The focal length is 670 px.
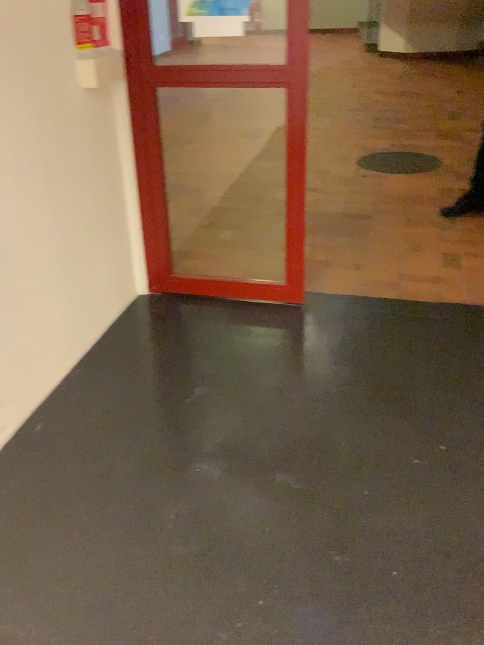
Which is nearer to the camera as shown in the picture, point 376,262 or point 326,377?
point 326,377

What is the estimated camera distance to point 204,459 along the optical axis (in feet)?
7.41

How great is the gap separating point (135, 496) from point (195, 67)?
5.68 ft

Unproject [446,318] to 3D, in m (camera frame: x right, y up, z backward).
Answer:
(0.94, 0.02, -3.08)

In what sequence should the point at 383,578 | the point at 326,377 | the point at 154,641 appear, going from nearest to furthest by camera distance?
the point at 154,641 < the point at 383,578 < the point at 326,377

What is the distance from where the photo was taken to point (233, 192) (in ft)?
16.0

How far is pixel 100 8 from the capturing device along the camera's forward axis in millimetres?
2580

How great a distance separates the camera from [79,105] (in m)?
2.59

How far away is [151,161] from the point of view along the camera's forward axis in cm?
313

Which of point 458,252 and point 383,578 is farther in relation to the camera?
point 458,252

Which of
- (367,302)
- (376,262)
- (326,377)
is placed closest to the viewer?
(326,377)

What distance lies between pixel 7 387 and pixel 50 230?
0.61 meters

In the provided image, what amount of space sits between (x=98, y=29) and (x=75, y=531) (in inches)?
73.6

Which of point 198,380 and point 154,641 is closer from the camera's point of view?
point 154,641

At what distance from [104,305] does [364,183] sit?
2592 mm

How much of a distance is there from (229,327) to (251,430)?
2.51ft

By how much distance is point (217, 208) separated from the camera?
15.0 ft

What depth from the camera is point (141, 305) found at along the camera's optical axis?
3.29 metres

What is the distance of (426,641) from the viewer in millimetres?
1640

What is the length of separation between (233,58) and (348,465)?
169 centimetres

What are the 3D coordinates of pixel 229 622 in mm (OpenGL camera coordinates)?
(-31, -753, -1702)

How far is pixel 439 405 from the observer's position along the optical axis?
98.0 inches

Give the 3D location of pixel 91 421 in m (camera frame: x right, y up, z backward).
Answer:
(-0.55, -0.36, -2.46)
